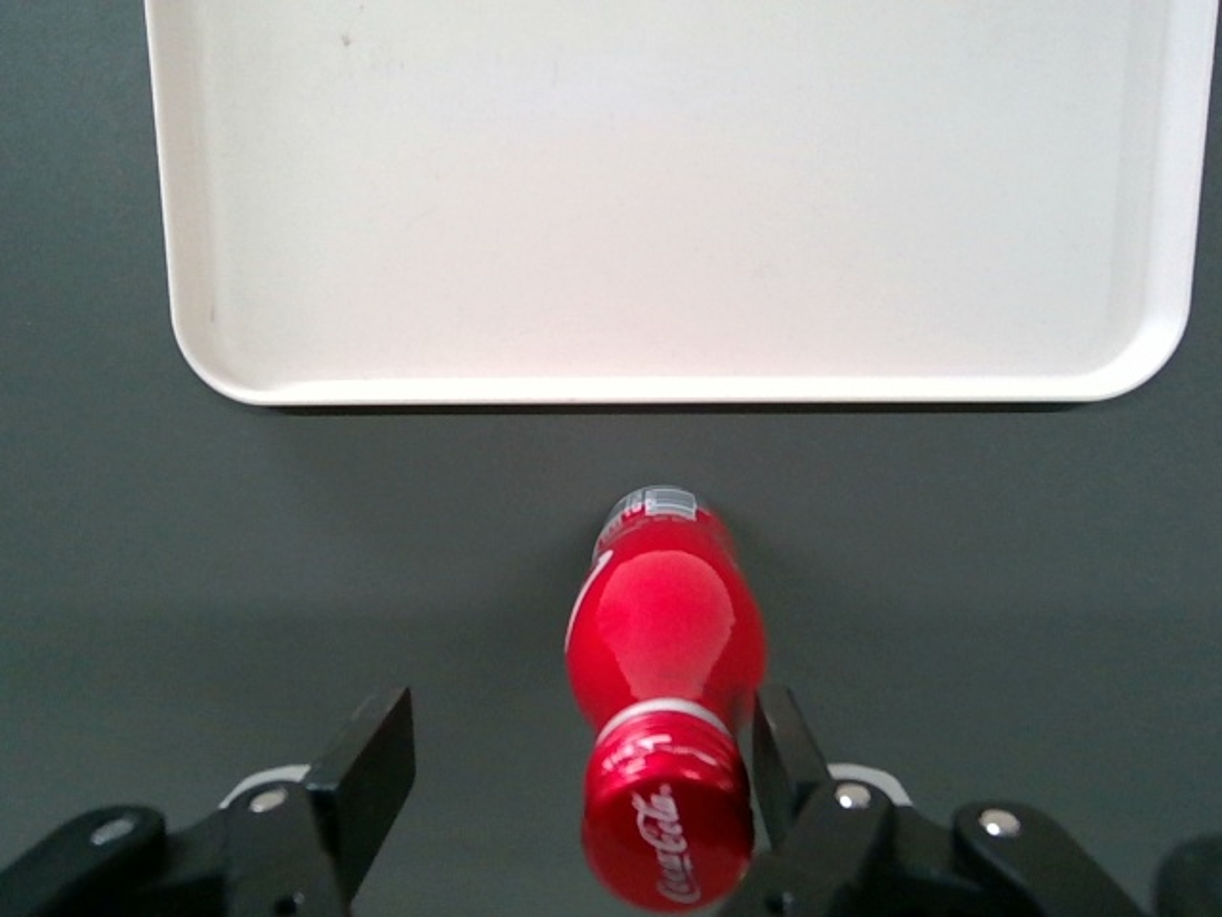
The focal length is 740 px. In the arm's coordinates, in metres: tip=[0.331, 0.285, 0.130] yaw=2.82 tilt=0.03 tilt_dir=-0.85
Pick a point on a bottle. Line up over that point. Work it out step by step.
Bottle: pixel (667, 640)
Going straight down, the gripper lands at: (578, 689)
Gap right in the image ≈ 0.020 m
Gap up in the image ≈ 0.012 m
Image right, in the arm's axes = (cos(yaw), sin(yaw)) = (cos(2.82), sin(2.82)) = (-0.949, 0.316)
Image up, in the arm's axes = (-sin(yaw), cos(yaw)) = (-0.316, -0.949)
Move = gap right × image right + gap up × image up = 0.020 × (-0.949, 0.316) + 0.012 × (-0.316, -0.949) = (-0.023, -0.005) m
New position = tip + move = (0.331, 0.285) + (-0.023, -0.005) = (0.308, 0.280) m
Length of the move = √((-0.023)² + (-0.005)²) = 0.024 m
Lined up to begin with (within 0.02 m)? 0.024 ≥ 0.02, so no
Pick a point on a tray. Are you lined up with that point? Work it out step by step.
Tray: pixel (669, 191)
Going straight down, the gripper lands at: (578, 689)
Gap right in the image ≈ 0.027 m
Gap up in the image ≈ 0.140 m
Image right, in the arm's axes = (cos(yaw), sin(yaw)) = (cos(2.82), sin(2.82)) = (-0.949, 0.316)
Image up, in the arm's axes = (-sin(yaw), cos(yaw)) = (-0.316, -0.949)
Move = gap right × image right + gap up × image up = 0.027 × (-0.949, 0.316) + 0.140 × (-0.316, -0.949) = (-0.070, -0.124) m
New position = tip + move = (0.331, 0.285) + (-0.070, -0.124) = (0.261, 0.161) m
Length of the move = √((-0.070)² + (-0.124)²) = 0.142 m
Lined up (within 0.02 m)? 0.142 ≥ 0.02, so no
